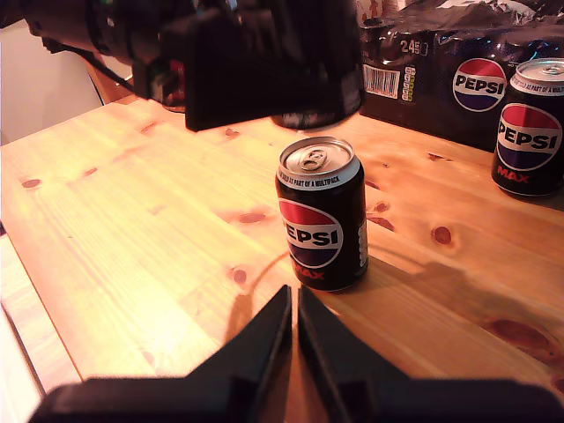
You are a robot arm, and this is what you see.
the standing can at column 322, row 216 depth estimate = 0.271 m
range to point column 507, row 77 = 0.404 m
lens-to-point column 147, row 39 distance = 0.230 m
